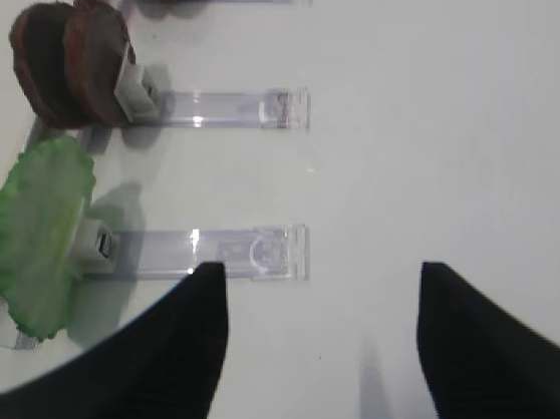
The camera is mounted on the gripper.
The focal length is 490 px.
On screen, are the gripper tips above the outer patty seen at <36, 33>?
No.
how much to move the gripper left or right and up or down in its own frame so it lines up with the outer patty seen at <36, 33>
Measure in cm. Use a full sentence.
The alignment correction needed for the outer patty seen at <36, 33> in the gripper's frame is 18.4 cm to the left and 4.7 cm up.
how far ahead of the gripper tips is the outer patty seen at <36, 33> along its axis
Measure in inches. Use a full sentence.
The forward offset of the outer patty seen at <36, 33> from the gripper's fingertips along the gripper's axis is 9.1 in.
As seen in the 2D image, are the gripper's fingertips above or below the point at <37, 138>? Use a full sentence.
In the 2D image, the gripper's fingertips are below the point at <37, 138>.
